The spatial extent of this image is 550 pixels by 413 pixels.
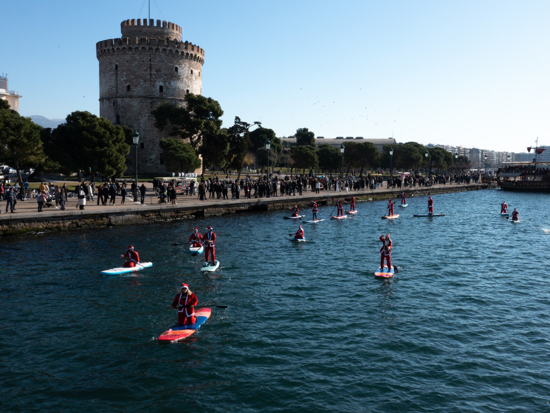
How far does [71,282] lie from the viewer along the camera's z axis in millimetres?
18169

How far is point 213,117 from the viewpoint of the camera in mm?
65446

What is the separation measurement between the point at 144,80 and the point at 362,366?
203 feet

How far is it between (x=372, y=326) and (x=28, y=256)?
1724 centimetres

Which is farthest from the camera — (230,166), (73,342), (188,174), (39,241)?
(230,166)

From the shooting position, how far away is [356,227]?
34150 mm

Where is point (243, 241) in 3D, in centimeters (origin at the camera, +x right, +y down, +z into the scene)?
(-189, 214, 2735)

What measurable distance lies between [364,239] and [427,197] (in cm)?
3954

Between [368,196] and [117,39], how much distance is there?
41.6 metres

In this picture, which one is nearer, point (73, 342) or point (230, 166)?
point (73, 342)

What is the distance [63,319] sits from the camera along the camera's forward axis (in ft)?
47.4

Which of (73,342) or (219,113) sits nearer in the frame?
(73,342)

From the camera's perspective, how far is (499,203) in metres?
58.0

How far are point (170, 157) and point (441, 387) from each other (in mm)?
52778

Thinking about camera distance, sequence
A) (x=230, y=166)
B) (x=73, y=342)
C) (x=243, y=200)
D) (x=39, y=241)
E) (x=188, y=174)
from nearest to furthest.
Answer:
1. (x=73, y=342)
2. (x=39, y=241)
3. (x=243, y=200)
4. (x=188, y=174)
5. (x=230, y=166)

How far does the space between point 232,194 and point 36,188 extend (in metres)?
19.0

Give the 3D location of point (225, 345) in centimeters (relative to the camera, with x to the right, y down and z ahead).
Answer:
(-142, 396, 1283)

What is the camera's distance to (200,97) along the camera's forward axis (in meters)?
63.7

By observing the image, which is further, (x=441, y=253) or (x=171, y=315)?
(x=441, y=253)

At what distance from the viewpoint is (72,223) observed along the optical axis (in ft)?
95.5

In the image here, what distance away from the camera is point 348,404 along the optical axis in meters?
10.1

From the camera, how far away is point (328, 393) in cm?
1053

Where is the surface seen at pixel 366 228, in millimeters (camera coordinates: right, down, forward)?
(6793, 1634, 33785)
